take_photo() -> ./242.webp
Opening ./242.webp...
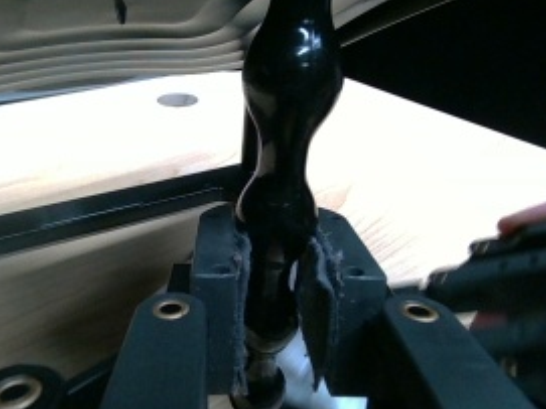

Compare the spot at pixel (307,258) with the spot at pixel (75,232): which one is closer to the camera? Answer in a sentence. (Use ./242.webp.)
Of the spot at pixel (75,232) and the spot at pixel (307,258), the one nearer the lens is the spot at pixel (307,258).
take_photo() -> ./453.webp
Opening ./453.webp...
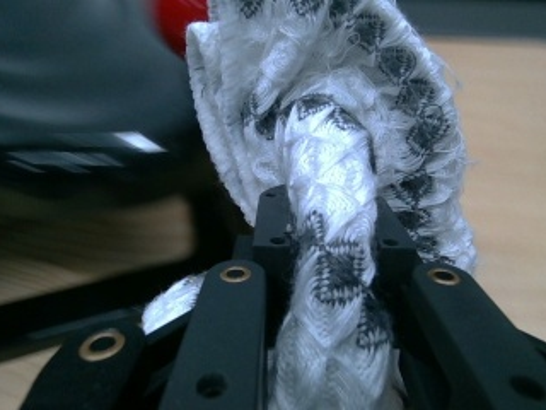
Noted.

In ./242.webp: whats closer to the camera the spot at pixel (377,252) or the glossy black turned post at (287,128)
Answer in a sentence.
For the spot at pixel (377,252) versus the glossy black turned post at (287,128), closer to the camera is the glossy black turned post at (287,128).
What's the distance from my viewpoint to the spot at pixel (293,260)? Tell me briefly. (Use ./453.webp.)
The spot at pixel (293,260) sits 8.1 cm from the camera.
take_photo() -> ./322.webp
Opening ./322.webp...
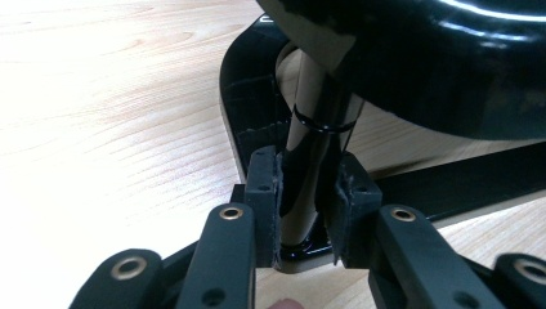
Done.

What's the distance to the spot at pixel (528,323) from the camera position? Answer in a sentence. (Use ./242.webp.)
The estimated depth of the spot at pixel (528,323) from the camera is 15.3 cm.
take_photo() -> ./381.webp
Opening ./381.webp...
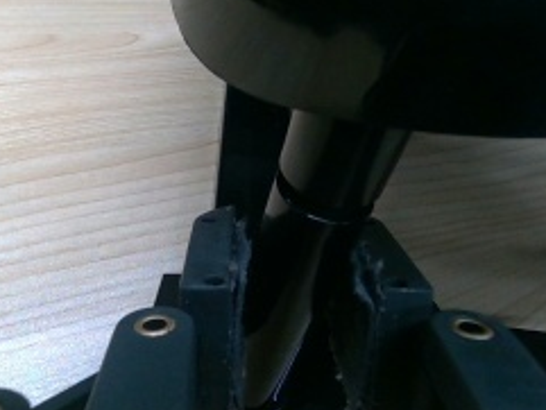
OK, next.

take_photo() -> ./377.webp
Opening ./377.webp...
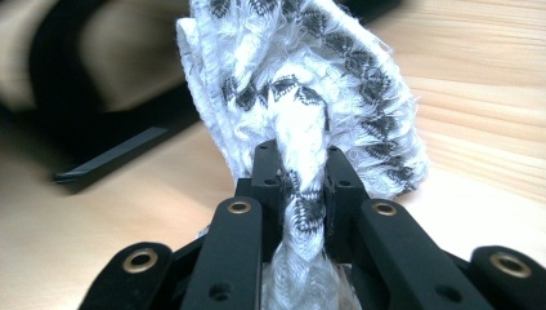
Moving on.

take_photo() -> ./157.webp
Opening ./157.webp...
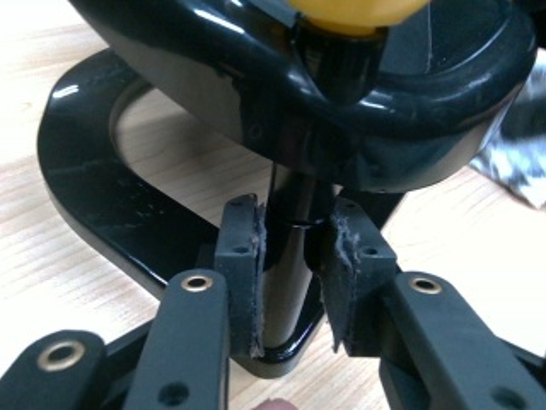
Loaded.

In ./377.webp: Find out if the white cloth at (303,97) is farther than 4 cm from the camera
Yes
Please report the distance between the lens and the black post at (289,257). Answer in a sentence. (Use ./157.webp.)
The black post at (289,257) is at a depth of 9.6 cm.
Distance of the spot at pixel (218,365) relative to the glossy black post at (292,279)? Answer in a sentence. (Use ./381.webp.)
The spot at pixel (218,365) lies at a distance from the glossy black post at (292,279) of about 2.1 cm.
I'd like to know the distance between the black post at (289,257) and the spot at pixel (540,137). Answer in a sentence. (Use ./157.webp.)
The black post at (289,257) and the spot at pixel (540,137) sit about 22.0 cm from each other.
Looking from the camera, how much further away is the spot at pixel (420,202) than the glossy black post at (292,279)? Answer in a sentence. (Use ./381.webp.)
The camera's distance to the spot at pixel (420,202) is greater than its distance to the glossy black post at (292,279) by 12.2 cm.
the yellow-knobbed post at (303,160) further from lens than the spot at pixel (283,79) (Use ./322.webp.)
No
